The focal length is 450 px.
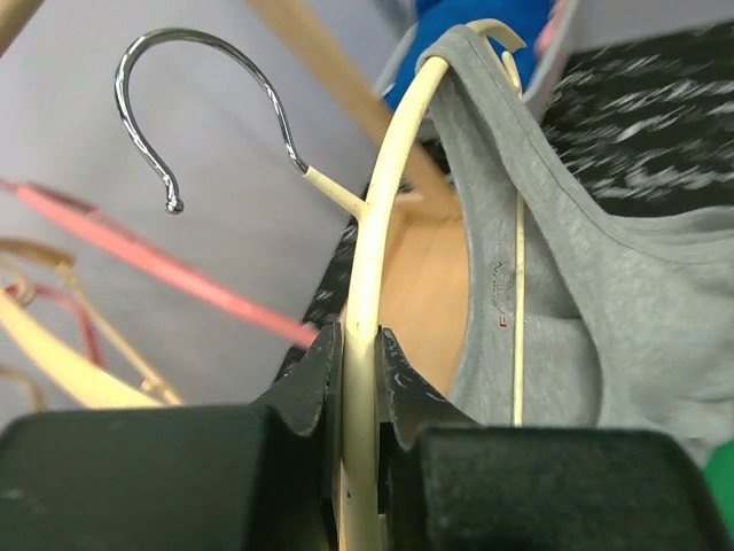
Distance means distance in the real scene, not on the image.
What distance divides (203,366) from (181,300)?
0.117 metres

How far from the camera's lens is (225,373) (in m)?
0.740

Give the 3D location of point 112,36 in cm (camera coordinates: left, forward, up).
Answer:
(32.1, 55.5, 30.6)

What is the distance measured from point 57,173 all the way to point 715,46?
863 millimetres

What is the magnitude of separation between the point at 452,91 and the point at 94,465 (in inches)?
8.50

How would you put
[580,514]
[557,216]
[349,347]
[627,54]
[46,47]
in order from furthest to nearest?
1. [627,54]
2. [46,47]
3. [557,216]
4. [349,347]
5. [580,514]

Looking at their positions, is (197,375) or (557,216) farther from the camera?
(197,375)

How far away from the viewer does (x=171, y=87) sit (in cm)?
61.4

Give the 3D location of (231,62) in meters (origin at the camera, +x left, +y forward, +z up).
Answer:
(0.208, 0.670, 0.328)

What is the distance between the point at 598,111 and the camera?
2.156 feet

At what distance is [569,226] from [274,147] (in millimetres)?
603

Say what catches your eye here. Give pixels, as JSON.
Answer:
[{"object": "hanger", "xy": [362, 286]}]

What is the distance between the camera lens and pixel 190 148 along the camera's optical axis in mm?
646

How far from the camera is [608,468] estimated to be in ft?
0.104

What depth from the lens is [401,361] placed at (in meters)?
0.110

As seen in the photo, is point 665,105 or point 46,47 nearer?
point 46,47

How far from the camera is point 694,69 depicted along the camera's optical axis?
597mm

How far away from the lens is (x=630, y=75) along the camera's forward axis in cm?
65.4
